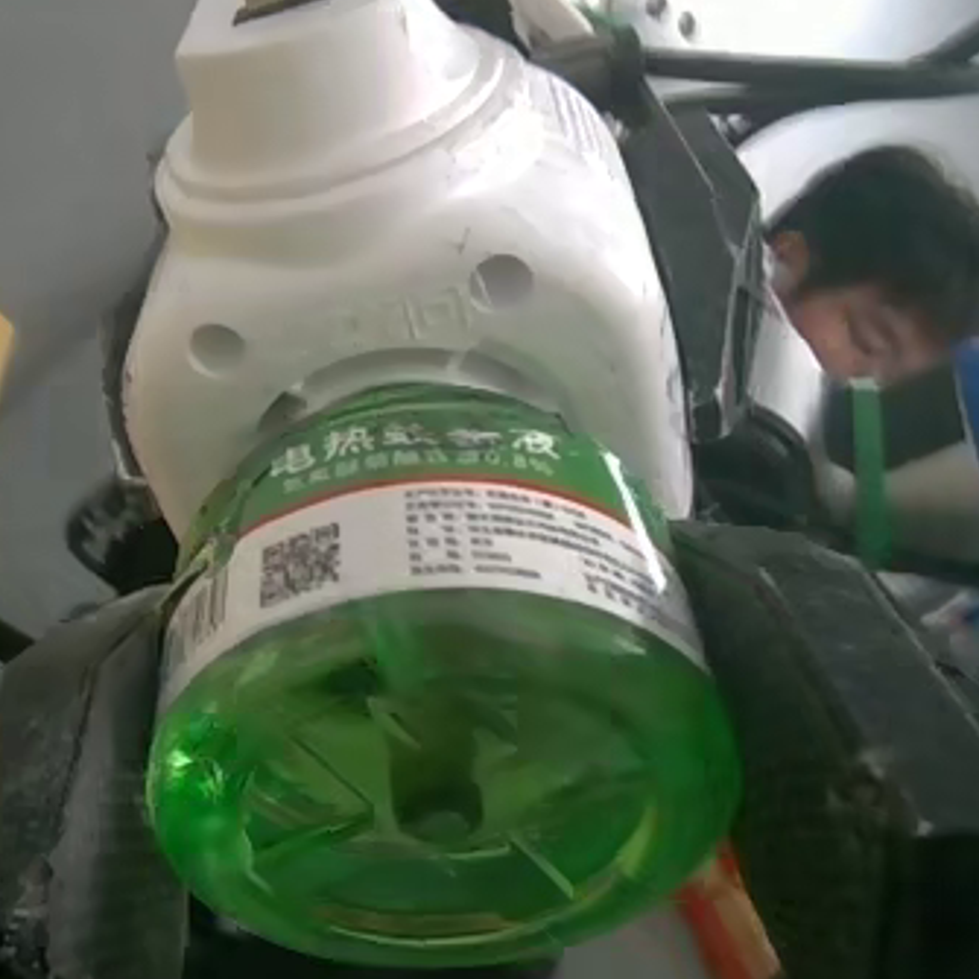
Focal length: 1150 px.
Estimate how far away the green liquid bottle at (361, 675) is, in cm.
8.0
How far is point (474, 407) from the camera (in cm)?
9.1
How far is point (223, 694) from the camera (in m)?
0.076
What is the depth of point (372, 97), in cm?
9.5
